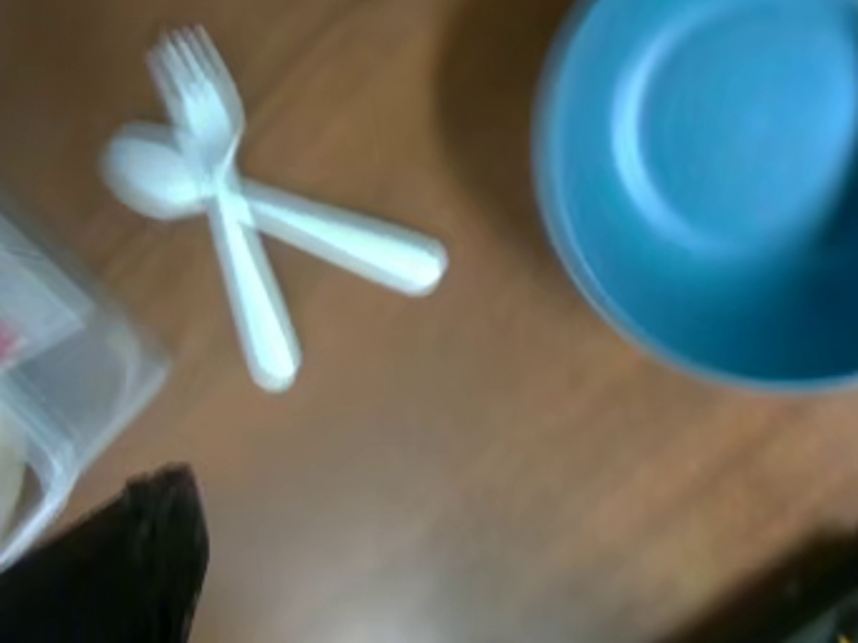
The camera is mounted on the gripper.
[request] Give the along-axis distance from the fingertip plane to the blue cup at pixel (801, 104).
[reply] ~24.4 cm
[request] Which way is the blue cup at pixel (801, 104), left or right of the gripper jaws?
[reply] right
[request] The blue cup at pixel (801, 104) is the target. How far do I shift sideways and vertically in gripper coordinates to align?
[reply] right: 10.9 cm, down: 2.5 cm
